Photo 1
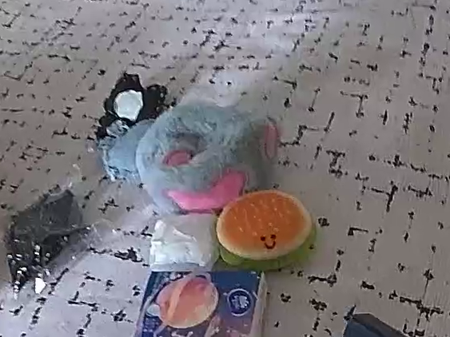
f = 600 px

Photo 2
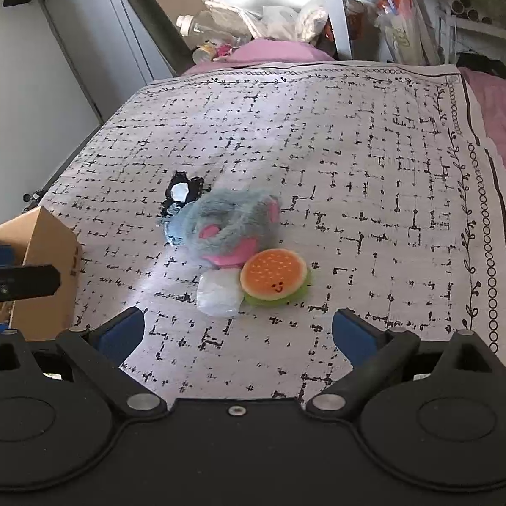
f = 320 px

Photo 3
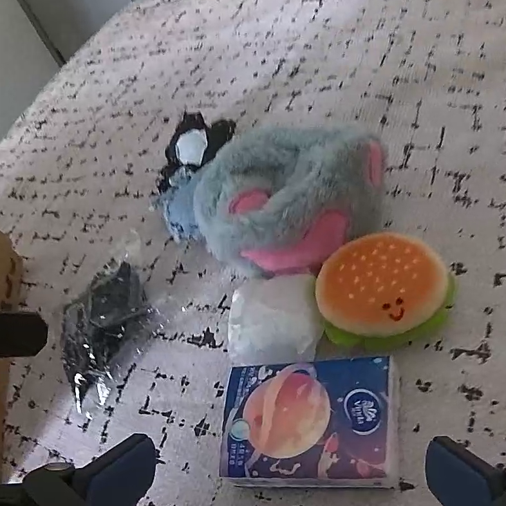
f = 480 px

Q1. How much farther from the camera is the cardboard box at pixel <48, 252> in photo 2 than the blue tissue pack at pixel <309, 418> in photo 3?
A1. 154 mm.

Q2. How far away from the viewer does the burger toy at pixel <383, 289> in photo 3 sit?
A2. 202 mm.

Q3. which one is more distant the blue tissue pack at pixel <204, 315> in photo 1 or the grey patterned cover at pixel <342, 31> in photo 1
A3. The grey patterned cover.

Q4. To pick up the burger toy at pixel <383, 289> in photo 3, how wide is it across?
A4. 60 mm.

